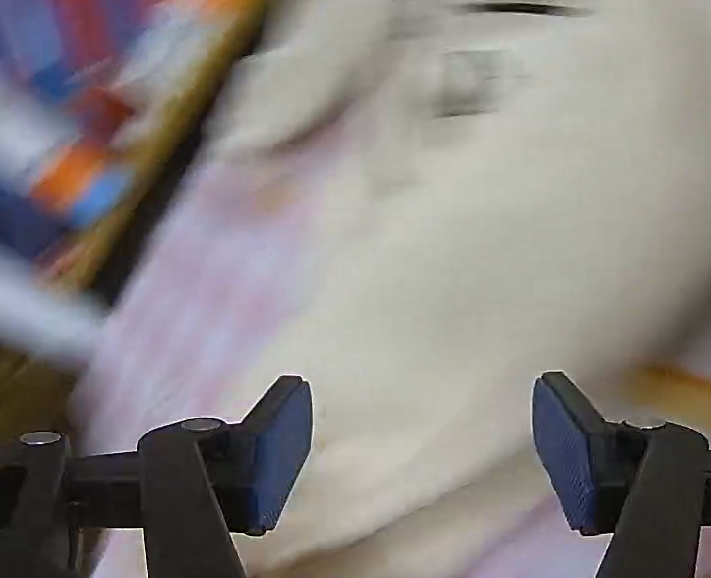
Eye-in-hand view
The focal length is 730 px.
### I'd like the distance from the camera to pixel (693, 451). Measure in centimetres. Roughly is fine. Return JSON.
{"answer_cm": 9}

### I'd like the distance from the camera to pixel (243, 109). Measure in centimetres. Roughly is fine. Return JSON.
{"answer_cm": 49}

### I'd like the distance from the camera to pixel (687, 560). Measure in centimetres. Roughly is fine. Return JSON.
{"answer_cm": 7}

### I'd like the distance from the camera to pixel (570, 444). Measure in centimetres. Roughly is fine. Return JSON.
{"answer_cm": 11}

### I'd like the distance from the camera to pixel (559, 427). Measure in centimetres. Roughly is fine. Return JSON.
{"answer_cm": 12}

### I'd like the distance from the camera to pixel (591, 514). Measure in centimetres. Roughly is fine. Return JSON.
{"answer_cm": 10}

